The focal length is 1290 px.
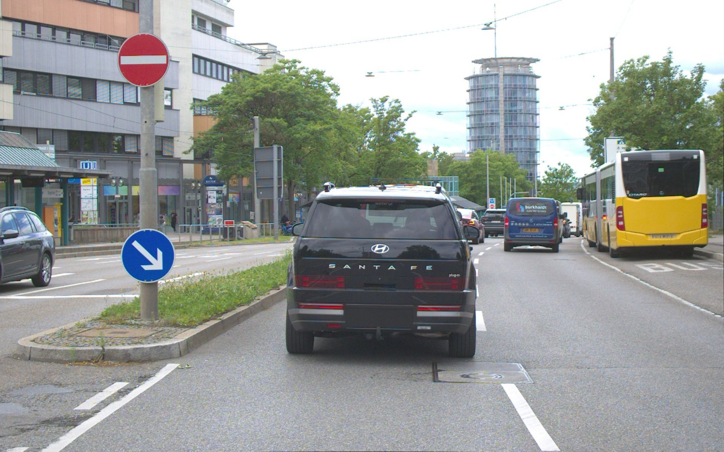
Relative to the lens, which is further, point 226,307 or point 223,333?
point 226,307

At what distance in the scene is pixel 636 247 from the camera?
36224mm

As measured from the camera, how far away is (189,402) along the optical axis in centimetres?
1000

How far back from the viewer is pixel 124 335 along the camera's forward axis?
43.7ft

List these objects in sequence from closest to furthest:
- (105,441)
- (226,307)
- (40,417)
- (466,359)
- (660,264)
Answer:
(105,441) → (40,417) → (466,359) → (226,307) → (660,264)

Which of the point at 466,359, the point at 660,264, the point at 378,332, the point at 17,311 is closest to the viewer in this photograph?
the point at 378,332

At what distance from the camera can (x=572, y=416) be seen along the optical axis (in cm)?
955

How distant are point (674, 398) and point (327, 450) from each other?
3.65 meters

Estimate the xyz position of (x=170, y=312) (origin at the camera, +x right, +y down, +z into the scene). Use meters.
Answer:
(-2.16, 1.03, 14.74)

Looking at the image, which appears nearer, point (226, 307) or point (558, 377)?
point (558, 377)

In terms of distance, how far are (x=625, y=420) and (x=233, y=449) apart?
3.02m

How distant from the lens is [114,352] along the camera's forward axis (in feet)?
39.5

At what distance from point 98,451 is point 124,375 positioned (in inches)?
138

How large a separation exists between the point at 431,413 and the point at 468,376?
225 centimetres

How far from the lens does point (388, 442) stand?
838 centimetres

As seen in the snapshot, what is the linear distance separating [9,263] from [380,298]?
11.8 metres

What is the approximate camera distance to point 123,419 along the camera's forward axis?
30.0ft

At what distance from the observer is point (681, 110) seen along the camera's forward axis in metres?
55.8

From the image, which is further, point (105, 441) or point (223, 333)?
point (223, 333)

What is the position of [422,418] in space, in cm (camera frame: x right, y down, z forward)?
(45, 142, 937)

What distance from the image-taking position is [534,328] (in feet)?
54.3

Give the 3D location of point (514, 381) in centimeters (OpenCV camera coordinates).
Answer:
(137, 141, 1147)

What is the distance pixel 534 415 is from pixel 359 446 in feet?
5.91
